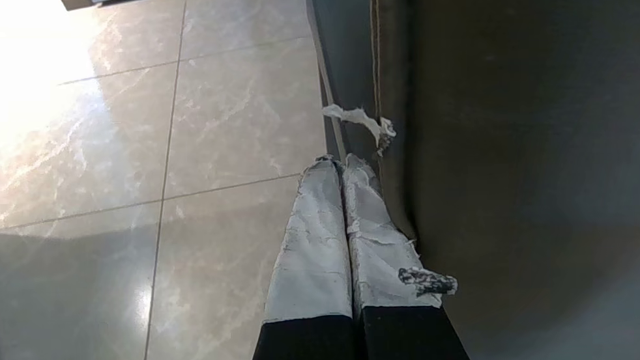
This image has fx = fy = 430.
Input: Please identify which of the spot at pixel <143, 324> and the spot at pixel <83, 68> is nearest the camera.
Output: the spot at pixel <143, 324>
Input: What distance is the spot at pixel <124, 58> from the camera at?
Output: 152 centimetres
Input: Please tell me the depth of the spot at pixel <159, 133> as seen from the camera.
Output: 124 centimetres
